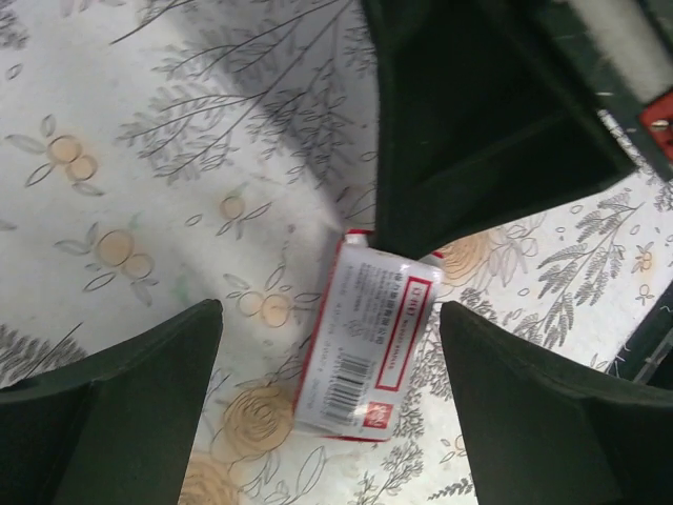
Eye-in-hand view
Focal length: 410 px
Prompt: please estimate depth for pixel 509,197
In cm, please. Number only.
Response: 11.5

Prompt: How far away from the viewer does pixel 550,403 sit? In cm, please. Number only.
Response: 7.4

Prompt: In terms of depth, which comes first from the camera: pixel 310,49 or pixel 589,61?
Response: pixel 589,61

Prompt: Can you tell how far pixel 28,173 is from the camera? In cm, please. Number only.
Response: 13.5

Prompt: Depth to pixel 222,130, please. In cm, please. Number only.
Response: 15.0

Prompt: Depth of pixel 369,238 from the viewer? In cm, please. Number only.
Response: 14.7

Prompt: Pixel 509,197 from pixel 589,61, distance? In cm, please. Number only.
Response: 4.8

